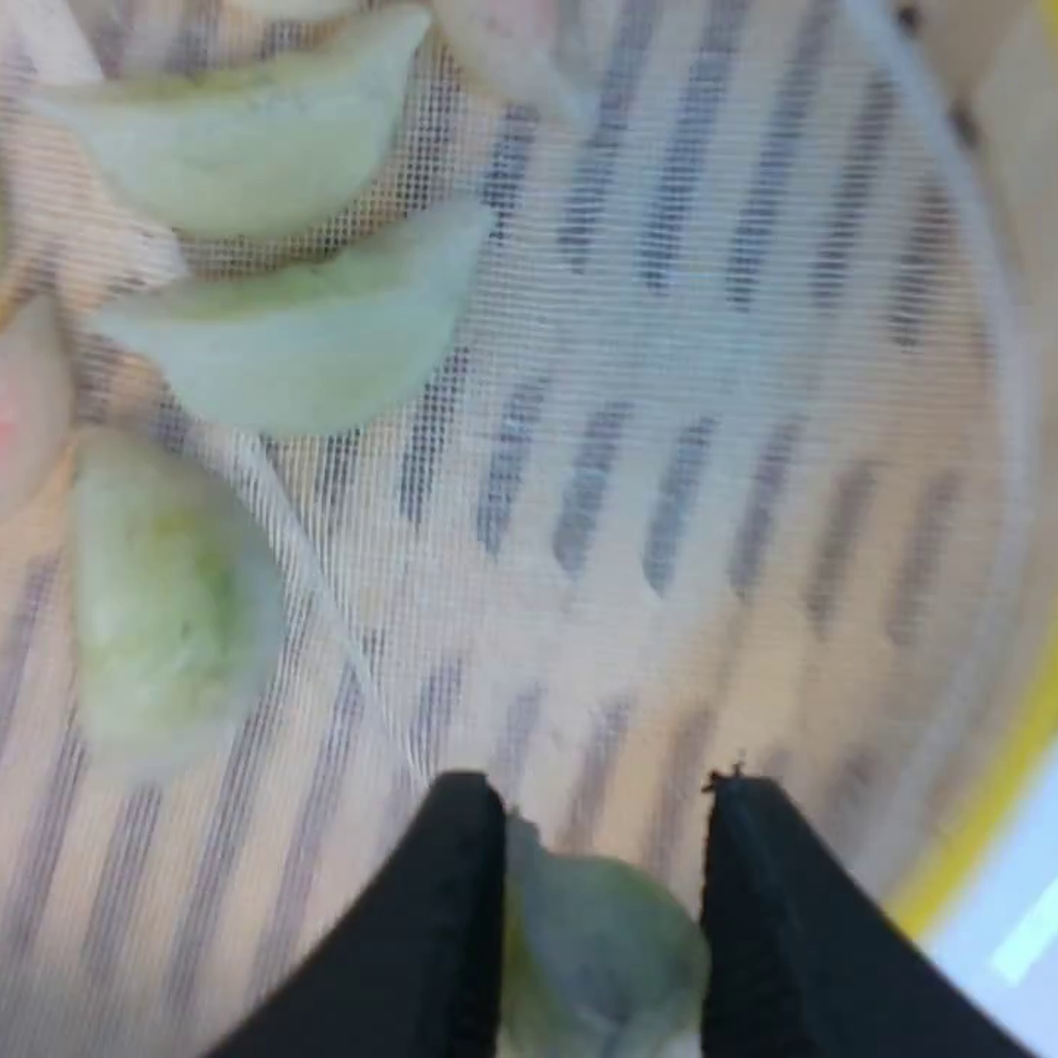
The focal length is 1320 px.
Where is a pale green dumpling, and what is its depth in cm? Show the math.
Pixel: (235, 152)
Opposite edges: (234, 69), (276, 237)
Size in pixels = √((276 − 234)² + (237 − 69)²) = 173 px
Physical size ≈ 2.5 cm
Distance from the camera = focal length × physical size ÷ size in pixels = 1320 × 2.5 ÷ 173 = 19.1 cm
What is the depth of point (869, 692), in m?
0.217
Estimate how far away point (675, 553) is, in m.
0.218
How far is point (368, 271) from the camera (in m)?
0.207
